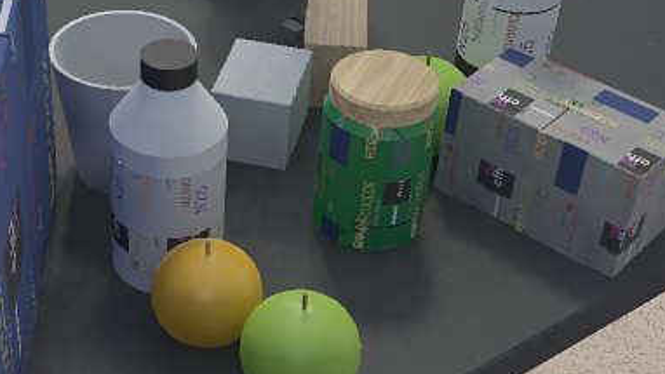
- Need depth of the box located at (263,101) from the camera. Use cm.
- 79.7 cm
- The spot at pixel (145,148) is how far from the camera in cm?
- 66.6 cm
- Check: the spot at pixel (234,72) nearer than 30 cm to camera?
- no
- Depth comparison between the spot at pixel (578,93) and the spot at pixel (639,345): which is farther?
- the spot at pixel (639,345)
